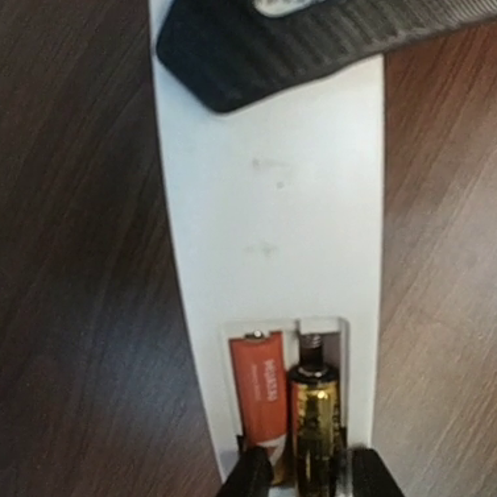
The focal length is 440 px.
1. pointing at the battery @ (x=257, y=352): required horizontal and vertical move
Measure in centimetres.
The gripper is lined up with the battery @ (x=257, y=352) once it moves 1.0 cm to the left and 3.5 cm up.
